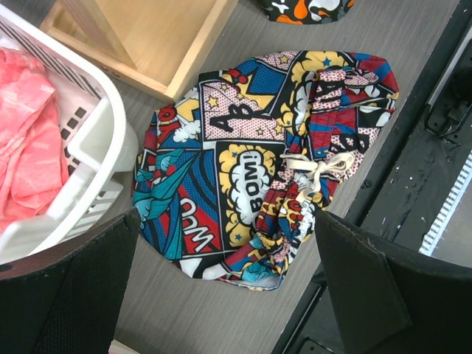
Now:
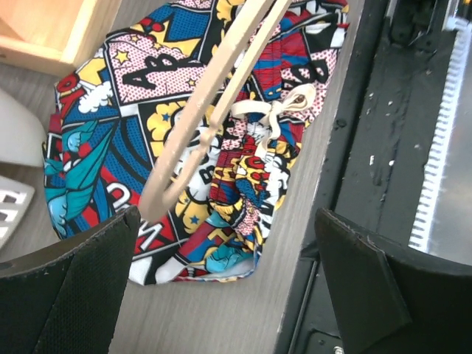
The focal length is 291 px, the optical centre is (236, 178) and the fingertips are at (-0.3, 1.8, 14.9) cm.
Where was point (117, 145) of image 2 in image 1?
[194, 170]
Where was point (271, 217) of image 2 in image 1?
[297, 250]
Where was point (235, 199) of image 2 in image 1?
[273, 230]
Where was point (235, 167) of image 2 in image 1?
[278, 204]
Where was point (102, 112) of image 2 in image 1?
[189, 143]
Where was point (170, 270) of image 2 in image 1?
[215, 272]
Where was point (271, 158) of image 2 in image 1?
[307, 204]
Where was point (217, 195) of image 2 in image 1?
[262, 226]
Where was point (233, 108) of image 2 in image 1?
[288, 162]
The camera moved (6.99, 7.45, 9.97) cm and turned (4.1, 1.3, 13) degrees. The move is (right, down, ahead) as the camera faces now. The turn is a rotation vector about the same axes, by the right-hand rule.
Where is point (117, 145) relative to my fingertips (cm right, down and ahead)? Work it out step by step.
Same point in image 1: (194, 170)
Lens distortion: small
Corrected for the turn = (194, 170) rotated by (-4.1, -1.3, -13) degrees = (189, 201)
Parallax in x = 189 − 117 = 72 px
Pixels from centre = 189 − 236 = -47 px
Depth = (focal length × move right − pixels from centre × move ahead) / parallax = (291 × 6.99 − (-47) × 9.97) / 72 = (2034.09 − (-468.59)) / 72 = 2502.68 / 72 = 34.8 cm
Right of the camera = (x − centre x) × depth / focal length = (117 − 236) × 34.8 / 291 = -14.2 cm
Down from the camera = (y − centre y) × depth / focal length = (145 − 178) × 34.8 / 291 = -3.9 cm
From the fingertips = (right, down, depth) − fingertips = (-14.2, -3.9, 34.8) − (-0.3, 1.8, 14.9) = (-13.9, -5.7, 19.9) cm
Between the fingers? no
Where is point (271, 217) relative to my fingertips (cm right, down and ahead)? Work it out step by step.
Same point in image 1: (297, 250)
Lens distortion: small
Corrected for the turn = (297, 250) rotated by (-4.1, -1.3, -13) degrees = (308, 257)
Parallax in y = 257 − 217 = 40 px
Pixels from centre = 257 − 178 = 79 px
Depth = (focal length × move down − pixels from centre × move ahead) / parallax = (291 × 7.45 − 79 × 9.97) / 40 = (2167.95 − 787.63) / 40 = 1380.32 / 40 = 34.5 cm
Right of the camera = (x − centre x) × depth / focal length = (271 − 236) × 34.5 / 291 = 4.1 cm
Down from the camera = (y − centre y) × depth / focal length = (217 − 178) × 34.5 / 291 = 4.6 cm
From the fingertips = (right, down, depth) − fingertips = (4.1, 4.6, 34.5) − (-0.3, 1.8, 14.9) = (4.4, 2.8, 19.6) cm
Between the fingers? no
